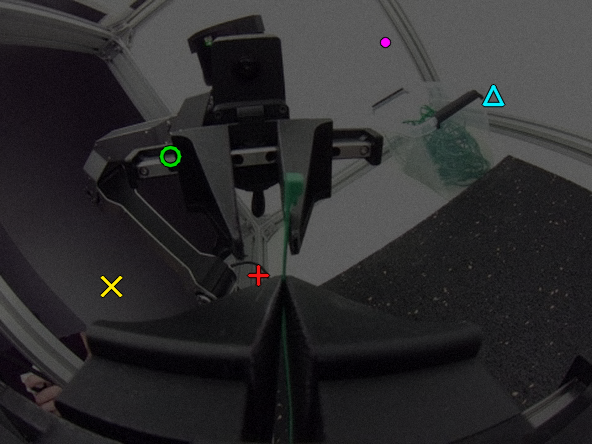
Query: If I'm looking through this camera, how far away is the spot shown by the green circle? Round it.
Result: ~16 centimeters.
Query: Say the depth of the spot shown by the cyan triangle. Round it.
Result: ~52 centimeters.
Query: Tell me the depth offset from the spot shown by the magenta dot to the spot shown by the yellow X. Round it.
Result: ~62 centimeters.
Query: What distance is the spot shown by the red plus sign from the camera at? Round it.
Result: ~63 centimeters.
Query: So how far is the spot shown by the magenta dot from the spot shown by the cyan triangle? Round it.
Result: ~35 centimeters.
